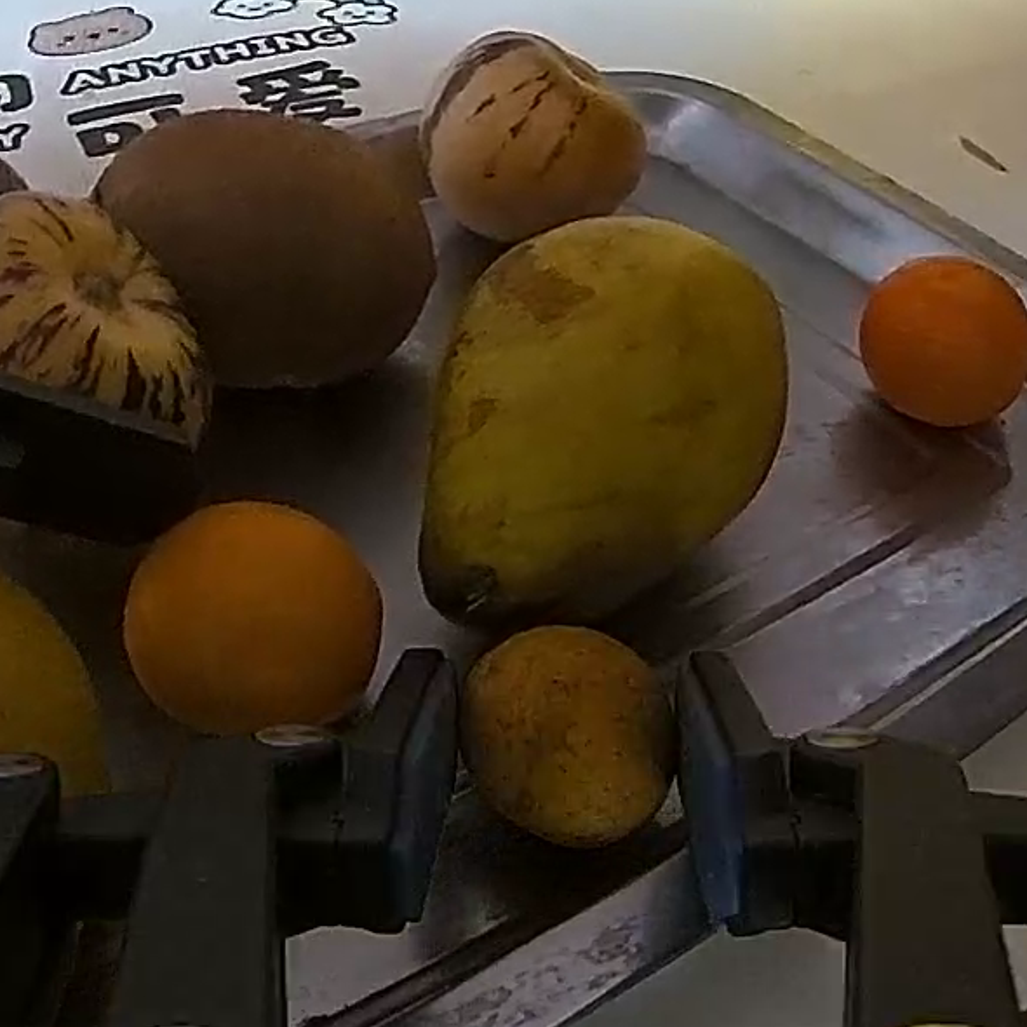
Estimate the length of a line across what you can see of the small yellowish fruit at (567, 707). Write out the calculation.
Actual size ≈ 2.5 cm
Endpoints: (567, 625), (567, 846)
Size in the image = 846 - 625 = 221 px
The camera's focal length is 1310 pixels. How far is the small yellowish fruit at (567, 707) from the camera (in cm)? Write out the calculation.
Depth = focal length × actual size / size in the image = 1310 × 2.5 / 221 = 14.8 cm
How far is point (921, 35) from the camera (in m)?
0.39
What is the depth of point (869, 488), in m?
0.22
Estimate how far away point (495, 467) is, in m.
0.17
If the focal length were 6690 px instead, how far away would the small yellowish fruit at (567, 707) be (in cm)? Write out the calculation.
Depth = focal length × actual size / size in the image = 6690 × 2.5 / 221 = 75.7 cm
